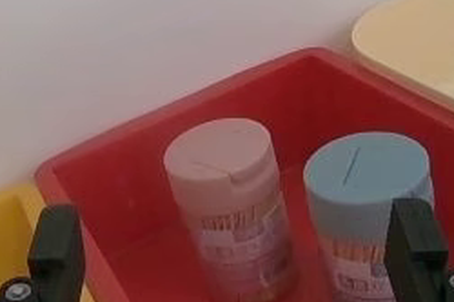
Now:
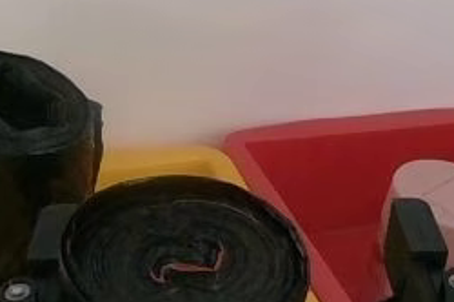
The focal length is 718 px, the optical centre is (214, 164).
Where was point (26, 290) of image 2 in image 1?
on the gripper
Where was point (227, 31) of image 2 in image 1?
out of view
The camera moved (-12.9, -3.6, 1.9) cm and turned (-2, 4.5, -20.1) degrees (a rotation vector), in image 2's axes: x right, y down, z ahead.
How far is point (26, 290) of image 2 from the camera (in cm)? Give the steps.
Match in image 1: it moves with the camera, so can't triangulate
Estimated depth ≈ 15.1 cm
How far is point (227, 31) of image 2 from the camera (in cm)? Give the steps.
Match in image 1: out of view, so can't triangulate
Estimated depth ≈ 33.3 cm
